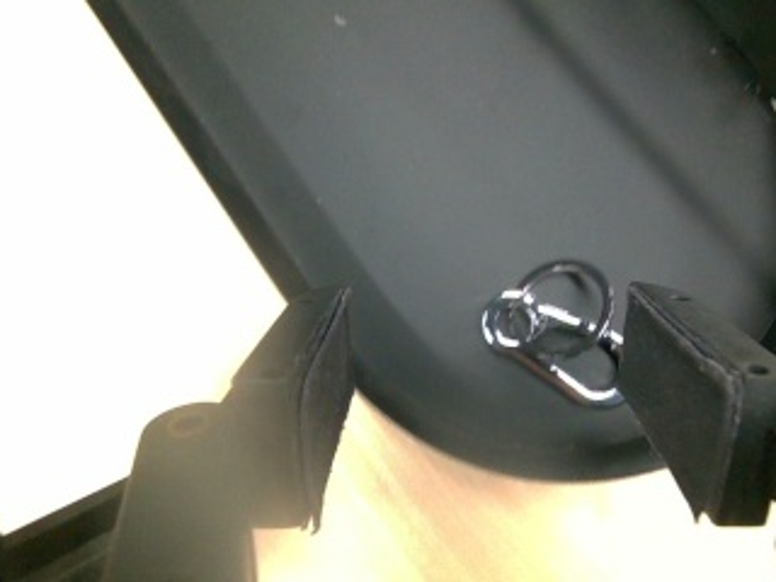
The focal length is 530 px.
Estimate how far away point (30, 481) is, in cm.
16.2
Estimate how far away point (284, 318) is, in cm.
8.8
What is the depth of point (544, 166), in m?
0.165
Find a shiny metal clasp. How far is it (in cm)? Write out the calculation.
Location: (532, 331)
Edges: (540, 375), (604, 278)
Apparent size = √((604 − 540)² + (375 − 278)²) = 116 px
Physical size ≈ 3.6 cm
Depth = focal length × physical size ÷ apparent size = 530 × 3.6 ÷ 116 = 16.4 cm
